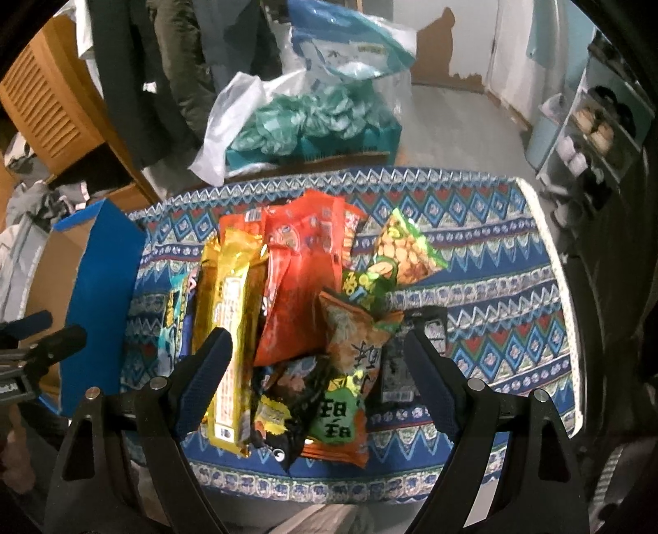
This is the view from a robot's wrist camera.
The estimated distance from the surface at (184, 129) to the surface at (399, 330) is 602 mm.
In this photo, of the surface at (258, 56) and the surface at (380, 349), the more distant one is the surface at (258, 56).
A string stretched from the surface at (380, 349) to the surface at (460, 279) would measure 158 mm.
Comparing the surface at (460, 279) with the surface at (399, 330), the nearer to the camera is the surface at (399, 330).
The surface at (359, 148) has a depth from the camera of 460 mm.
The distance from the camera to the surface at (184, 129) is 475 mm.
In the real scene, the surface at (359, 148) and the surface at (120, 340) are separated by 536 mm, point to point.
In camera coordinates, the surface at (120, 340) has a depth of 276 mm.
